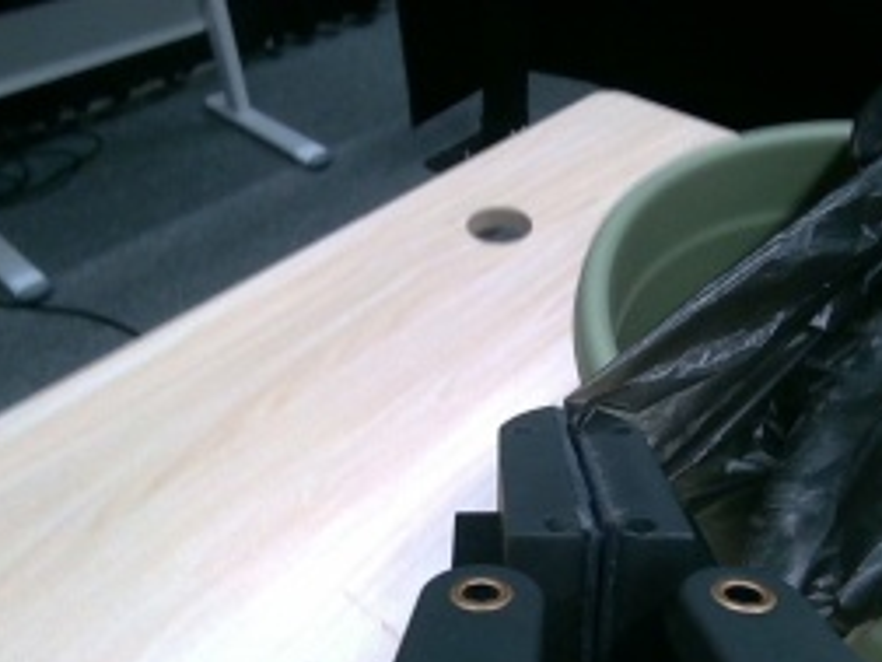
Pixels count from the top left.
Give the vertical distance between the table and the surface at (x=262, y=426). 0.0cm.
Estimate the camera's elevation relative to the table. 32.4cm.
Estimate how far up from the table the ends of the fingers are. 23.6cm.
